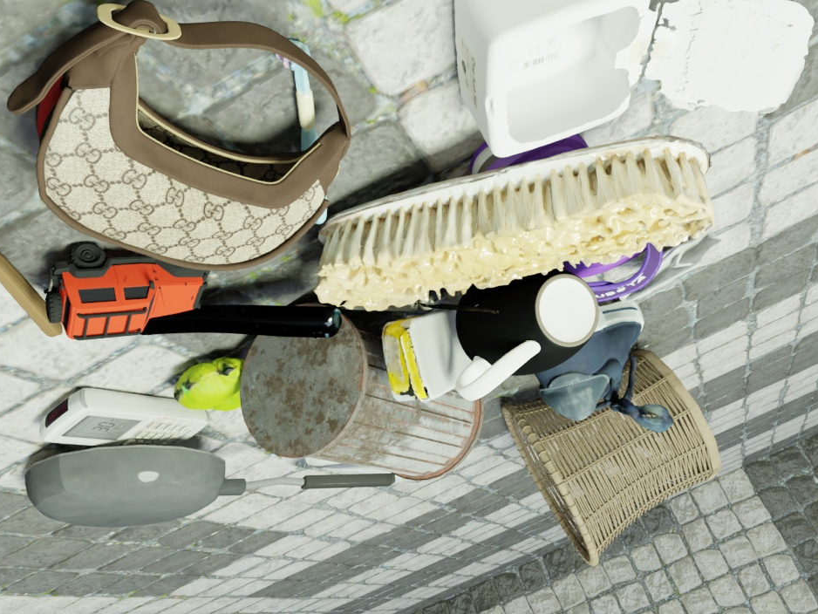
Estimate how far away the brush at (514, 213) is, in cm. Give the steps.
Edges: (320, 264), (706, 180)
Actual span parallel to the image plane ≈ 26.1 cm
Span in pixels = √((706 - 320)² + (264 - 180)²) = 395 px
Focal length ≈ 800 px
Depth = focal length · actual span / span in pixels = 800 · 26.1 / 395 = 52.9 cm
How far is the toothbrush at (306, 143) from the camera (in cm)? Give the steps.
Edges: (295, 40), (316, 224)
Actual span parallel to the image plane ≈ 11.1 cm
Span in pixels = √((316 - 295)² + (224 - 40)²) = 185 px
Depth = focal length · actual span / span in pixels = 800 · 11.1 / 185 = 48.0 cm
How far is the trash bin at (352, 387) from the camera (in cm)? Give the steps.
Edges: (241, 373), (482, 415)
Actual span parallel to the image plane ≈ 21.5 cm
Span in pixels = √((482 - 241)² + (415 - 373)²) = 245 px
Depth = focal length · actual span / span in pixels = 800 · 21.5 / 245 = 70.2 cm
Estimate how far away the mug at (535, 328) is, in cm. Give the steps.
Edges: (456, 380), (598, 320)
Actual span parallel to the image plane ≈ 11.3 cm
Span in pixels = √((598 - 456)² + (380 - 320)²) = 154 px
Depth = focal length · actual span / span in pixels = 800 · 11.3 / 154 = 58.7 cm
